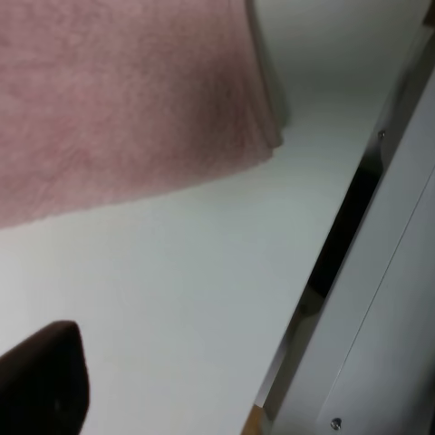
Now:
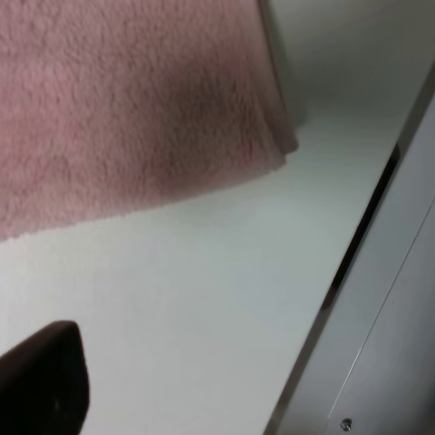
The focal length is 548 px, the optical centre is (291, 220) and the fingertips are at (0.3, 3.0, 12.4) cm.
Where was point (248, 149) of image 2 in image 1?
[240, 144]
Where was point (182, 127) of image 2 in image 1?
[185, 125]
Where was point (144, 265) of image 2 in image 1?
[149, 246]
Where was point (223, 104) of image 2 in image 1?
[219, 107]
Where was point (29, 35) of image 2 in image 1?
[62, 49]
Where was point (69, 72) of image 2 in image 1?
[93, 79]
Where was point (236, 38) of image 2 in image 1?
[232, 53]
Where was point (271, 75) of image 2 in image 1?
[260, 82]
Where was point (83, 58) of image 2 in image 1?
[106, 68]
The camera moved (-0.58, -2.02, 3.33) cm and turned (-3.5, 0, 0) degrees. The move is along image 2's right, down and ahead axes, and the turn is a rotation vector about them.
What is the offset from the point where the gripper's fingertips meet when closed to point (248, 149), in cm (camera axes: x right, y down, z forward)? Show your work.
In image 1: (240, 144)
Lens distortion: small
Without the rotation = (240, 144) rotated by (3.5, 0, 0) degrees = (239, 110)
Parallax in y = 110 - 149 = -39 px
Pixels from centre = 110 - 220 = -110 px
Depth = (focal length * move down - pixels from centre * move ahead) / parallax = (548 * (-2.02) - (-110) * 3.33) / (-39) = (-1106.96 - (-366.3)) / (-39) = -740.66 / (-39) = 19.0 cm
Right of the camera = (x - centre x) * depth / focal length = (248 - 291) * 19.0 / 548 = -1.5 cm
Down from the camera = (y - centre y) * depth / focal length = (149 - 220) * 19.0 / 548 = -2.5 cm
Offset = (right, down, depth) - fingertips = (-1.5, -2.5, 19.0) - (0.3, 3.0, 12.4) = (-1.8, -5.5, 6.6) cm
Between the fingers? no
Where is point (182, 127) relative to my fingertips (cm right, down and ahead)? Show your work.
In image 1: (185, 125)
Lens distortion: small
Without the rotation = (185, 125) rotated by (3.5, 0, 0) degrees = (184, 90)
Parallax in y = 90 - 127 = -37 px
Pixels from centre = 90 - 220 = -130 px
Depth = (focal length * move down - pixels from centre * move ahead) / parallax = (548 * (-2.02) - (-130) * 3.33) / (-37) = (-1106.96 - (-432.9)) / (-37) = -674.06 / (-37) = 18.2 cm
Right of the camera = (x - centre x) * depth / focal length = (182 - 291) * 18.2 / 548 = -3.6 cm
Down from the camera = (y - centre y) * depth / focal length = (127 - 220) * 18.2 / 548 = -3.1 cm
Offset = (right, down, depth) - fingertips = (-3.6, -3.1, 18.2) - (0.3, 3.0, 12.4) = (-3.9, -6.1, 5.8) cm
Between the fingers? no
